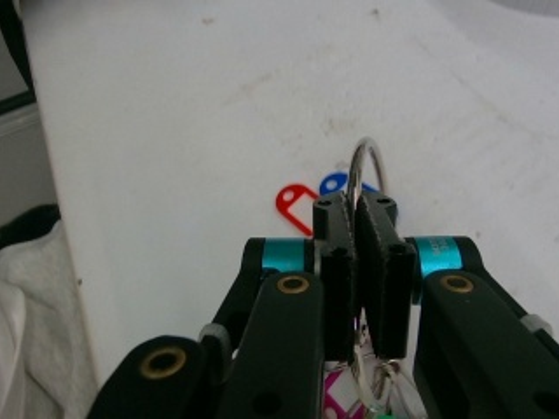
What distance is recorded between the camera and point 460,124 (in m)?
0.221

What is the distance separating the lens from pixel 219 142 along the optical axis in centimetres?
25.3

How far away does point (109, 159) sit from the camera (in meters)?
0.265

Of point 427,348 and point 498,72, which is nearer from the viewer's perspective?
point 427,348

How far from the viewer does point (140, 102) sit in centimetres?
28.7

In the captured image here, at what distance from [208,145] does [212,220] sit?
0.056 metres

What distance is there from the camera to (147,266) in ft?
0.717

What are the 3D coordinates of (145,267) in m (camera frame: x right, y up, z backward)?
(-0.074, -0.033, -0.218)

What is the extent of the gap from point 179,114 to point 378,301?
0.229 meters

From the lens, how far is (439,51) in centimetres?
25.4

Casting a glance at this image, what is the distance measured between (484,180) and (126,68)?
27.5cm

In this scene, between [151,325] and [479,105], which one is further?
[479,105]

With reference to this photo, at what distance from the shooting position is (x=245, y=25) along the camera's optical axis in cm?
30.9

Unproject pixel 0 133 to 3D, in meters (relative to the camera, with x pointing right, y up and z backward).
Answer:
(-0.909, 0.250, -1.318)

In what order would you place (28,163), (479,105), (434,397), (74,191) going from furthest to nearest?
1. (28,163)
2. (74,191)
3. (479,105)
4. (434,397)

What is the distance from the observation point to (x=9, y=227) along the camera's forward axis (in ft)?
1.385

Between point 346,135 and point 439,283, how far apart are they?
17.8 centimetres

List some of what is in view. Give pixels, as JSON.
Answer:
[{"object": "metal ring", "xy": [369, 170]}]
